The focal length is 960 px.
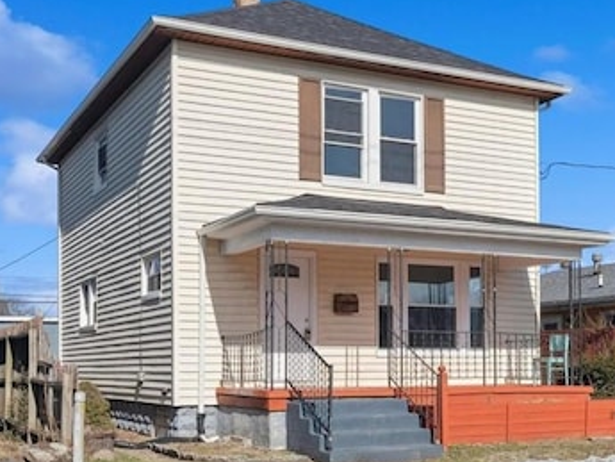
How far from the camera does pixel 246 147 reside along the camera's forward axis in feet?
50.7

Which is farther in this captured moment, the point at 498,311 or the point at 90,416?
the point at 498,311

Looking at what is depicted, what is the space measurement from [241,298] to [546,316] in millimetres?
13675

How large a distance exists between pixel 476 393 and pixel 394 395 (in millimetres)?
1224

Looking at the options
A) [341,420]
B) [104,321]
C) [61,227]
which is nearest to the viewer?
[341,420]

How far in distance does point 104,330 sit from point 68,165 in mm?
4976

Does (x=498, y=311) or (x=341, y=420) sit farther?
(x=498, y=311)

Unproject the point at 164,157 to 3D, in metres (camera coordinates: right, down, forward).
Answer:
(-2.23, -1.14, 15.20)

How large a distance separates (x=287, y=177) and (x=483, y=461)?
5884 mm

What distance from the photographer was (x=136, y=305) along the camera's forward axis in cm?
1646

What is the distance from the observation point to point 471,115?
17199 mm

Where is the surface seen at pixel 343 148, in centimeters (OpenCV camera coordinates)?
(60, -137, 1623)

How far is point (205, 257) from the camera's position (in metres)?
14.9

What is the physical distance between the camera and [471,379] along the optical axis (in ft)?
54.1

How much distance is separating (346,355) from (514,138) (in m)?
5.26

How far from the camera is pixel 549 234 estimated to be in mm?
15213

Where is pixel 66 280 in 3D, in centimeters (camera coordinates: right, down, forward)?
(-537, 112, 2156)

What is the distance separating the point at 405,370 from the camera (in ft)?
51.8

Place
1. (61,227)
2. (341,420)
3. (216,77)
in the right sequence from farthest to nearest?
(61,227), (216,77), (341,420)

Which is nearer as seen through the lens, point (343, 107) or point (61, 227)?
point (343, 107)

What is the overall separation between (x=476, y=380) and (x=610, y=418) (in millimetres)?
2376

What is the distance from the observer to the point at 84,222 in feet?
66.1

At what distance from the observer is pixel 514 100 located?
17620mm
